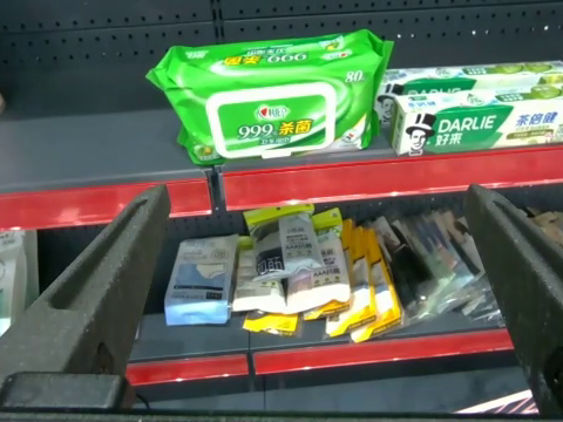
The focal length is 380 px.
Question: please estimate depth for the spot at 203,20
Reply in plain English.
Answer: I'd say 22.3in.

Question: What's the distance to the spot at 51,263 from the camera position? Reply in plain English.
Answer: Looks like 33.1in.

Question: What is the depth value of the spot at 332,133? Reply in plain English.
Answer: Roughly 14.5in from the viewpoint.

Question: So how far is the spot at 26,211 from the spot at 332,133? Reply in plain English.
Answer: About 12.4in.

